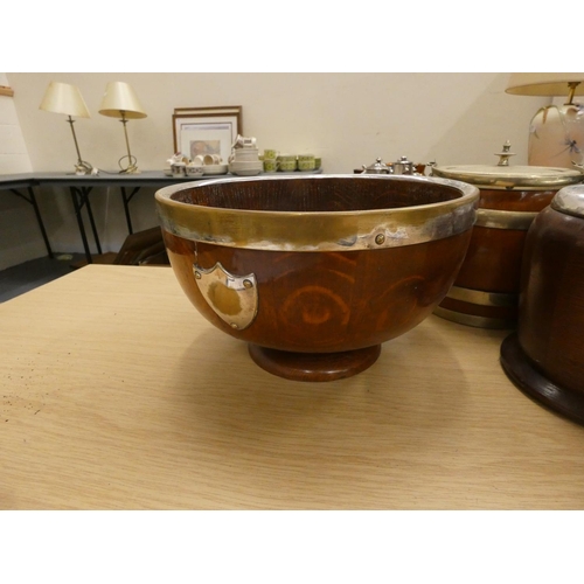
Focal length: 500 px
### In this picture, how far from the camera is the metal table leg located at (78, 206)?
2.10 metres

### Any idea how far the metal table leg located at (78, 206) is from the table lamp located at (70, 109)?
0.38 metres

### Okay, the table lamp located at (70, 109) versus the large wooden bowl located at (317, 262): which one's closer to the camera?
the large wooden bowl

